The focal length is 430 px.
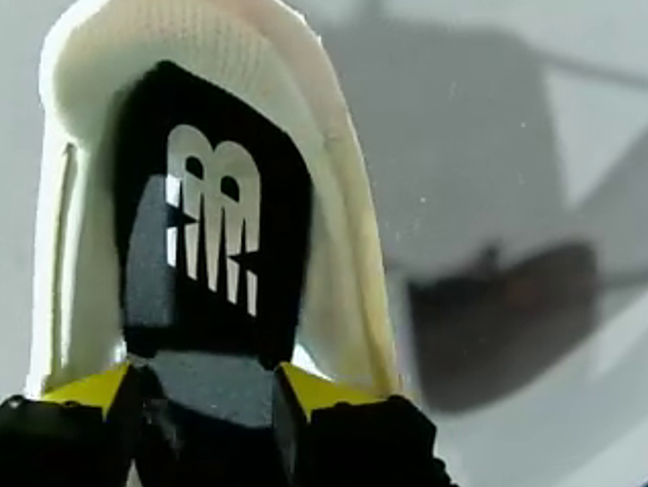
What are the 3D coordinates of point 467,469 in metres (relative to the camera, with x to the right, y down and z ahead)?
(0.093, 0.135, 0.227)

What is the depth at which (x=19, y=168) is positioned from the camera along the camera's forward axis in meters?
0.149

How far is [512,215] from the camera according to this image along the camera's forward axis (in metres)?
0.199

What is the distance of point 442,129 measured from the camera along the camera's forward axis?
18.4 cm

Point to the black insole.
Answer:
(209, 234)

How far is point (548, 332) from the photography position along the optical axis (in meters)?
0.218

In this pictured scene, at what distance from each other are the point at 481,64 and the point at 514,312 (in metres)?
0.122

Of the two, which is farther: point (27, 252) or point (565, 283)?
point (565, 283)

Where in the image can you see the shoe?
(356, 271)

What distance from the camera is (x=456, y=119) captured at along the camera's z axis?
184mm

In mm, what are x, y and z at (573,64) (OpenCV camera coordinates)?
(142, -90, 194)

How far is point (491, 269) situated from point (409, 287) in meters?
0.045

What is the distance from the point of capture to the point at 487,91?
185mm

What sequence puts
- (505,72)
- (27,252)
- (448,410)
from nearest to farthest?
(27,252) → (505,72) → (448,410)

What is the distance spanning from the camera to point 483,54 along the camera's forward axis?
182 mm

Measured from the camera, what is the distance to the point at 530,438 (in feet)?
0.768

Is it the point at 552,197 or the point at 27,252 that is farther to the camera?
the point at 552,197

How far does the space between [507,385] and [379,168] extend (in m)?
0.143

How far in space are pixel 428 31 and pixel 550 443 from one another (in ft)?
0.846
